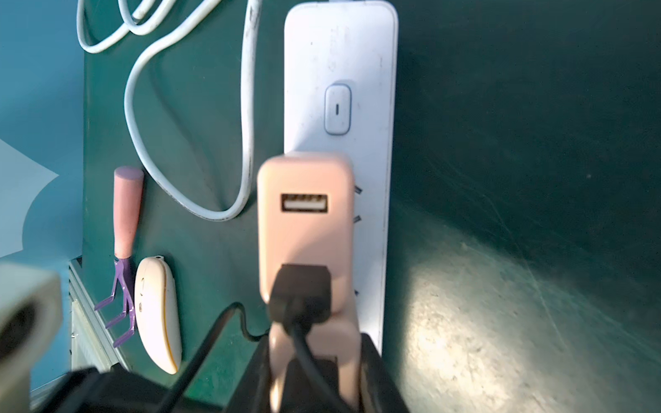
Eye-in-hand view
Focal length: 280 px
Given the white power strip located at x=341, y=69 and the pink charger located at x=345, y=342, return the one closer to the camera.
pink charger

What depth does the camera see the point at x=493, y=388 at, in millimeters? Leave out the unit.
127

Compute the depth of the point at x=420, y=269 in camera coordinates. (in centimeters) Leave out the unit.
13.6

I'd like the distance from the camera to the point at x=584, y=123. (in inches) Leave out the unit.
3.9

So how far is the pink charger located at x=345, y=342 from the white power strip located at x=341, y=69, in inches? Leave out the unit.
3.2

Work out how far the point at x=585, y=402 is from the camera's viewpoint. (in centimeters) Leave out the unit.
11.2

